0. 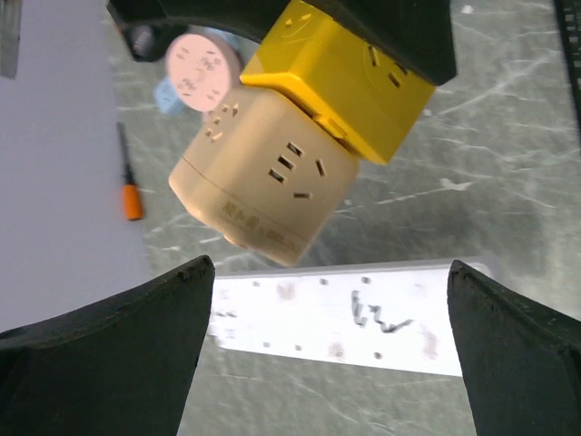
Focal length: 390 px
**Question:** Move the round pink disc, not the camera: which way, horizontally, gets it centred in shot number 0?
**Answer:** right

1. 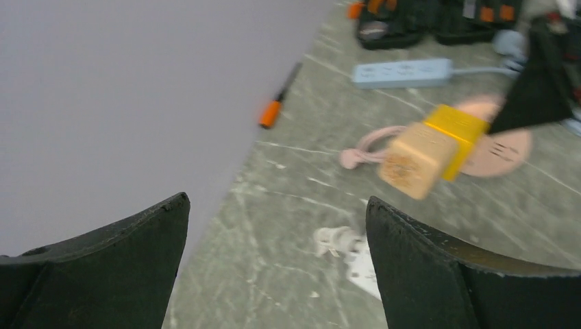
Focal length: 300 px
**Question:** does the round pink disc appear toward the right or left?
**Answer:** right

